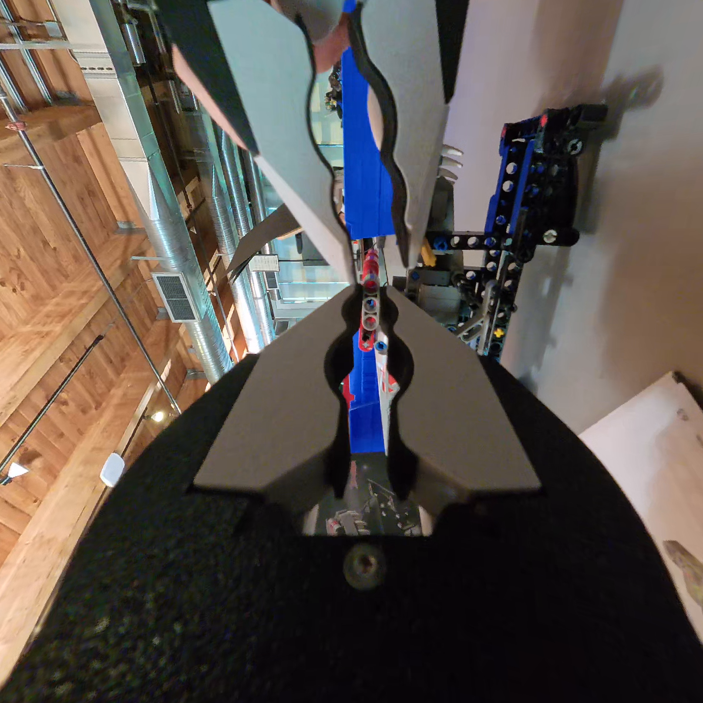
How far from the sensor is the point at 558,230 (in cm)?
13.3

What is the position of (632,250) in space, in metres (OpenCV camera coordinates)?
(0.097, -0.035, 0.112)

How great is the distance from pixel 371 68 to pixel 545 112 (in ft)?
0.210

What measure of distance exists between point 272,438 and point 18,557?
4.117 meters

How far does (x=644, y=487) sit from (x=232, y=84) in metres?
0.186

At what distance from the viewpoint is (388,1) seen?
0.099 meters

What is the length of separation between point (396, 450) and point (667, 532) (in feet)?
0.332

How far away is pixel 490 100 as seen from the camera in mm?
217

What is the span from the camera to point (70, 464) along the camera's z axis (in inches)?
137.32

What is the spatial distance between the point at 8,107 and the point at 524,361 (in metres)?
3.323

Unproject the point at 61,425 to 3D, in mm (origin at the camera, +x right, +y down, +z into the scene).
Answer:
(-2635, 646, 3432)

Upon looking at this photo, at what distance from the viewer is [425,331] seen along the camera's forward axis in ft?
0.343

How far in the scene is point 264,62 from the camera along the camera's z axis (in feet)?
0.337

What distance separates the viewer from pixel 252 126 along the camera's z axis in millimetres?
111

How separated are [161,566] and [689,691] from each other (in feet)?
0.232

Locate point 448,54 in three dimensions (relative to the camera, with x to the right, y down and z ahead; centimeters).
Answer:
(3.3, -10.0, 10.8)

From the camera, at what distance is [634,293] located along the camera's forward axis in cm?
11.3

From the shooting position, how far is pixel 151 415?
481.2 cm
